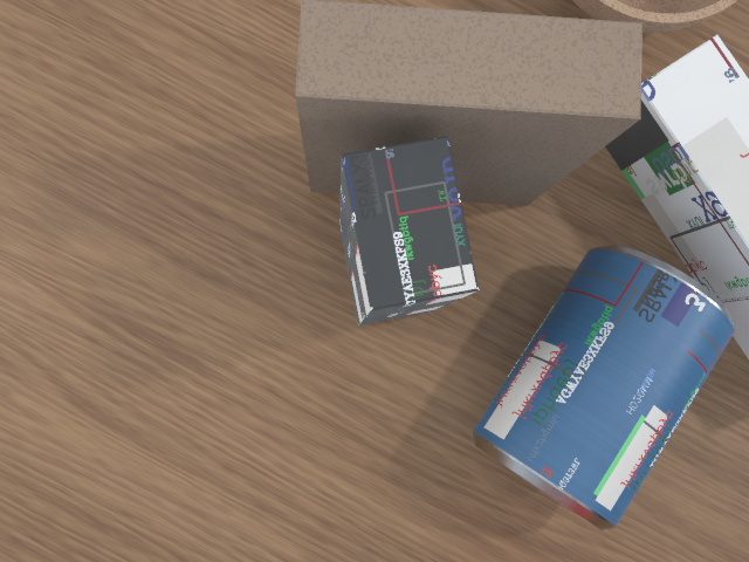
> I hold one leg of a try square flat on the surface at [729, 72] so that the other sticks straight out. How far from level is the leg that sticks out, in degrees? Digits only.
90
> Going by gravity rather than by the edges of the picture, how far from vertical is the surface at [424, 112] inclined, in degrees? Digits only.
0
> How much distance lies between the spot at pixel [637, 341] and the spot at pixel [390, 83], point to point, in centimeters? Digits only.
15.8
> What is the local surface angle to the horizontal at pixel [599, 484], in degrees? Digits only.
17
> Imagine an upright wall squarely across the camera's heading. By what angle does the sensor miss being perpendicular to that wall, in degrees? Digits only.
6
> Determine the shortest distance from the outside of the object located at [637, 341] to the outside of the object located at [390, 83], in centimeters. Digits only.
3.4
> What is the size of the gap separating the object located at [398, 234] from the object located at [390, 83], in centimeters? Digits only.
0.8
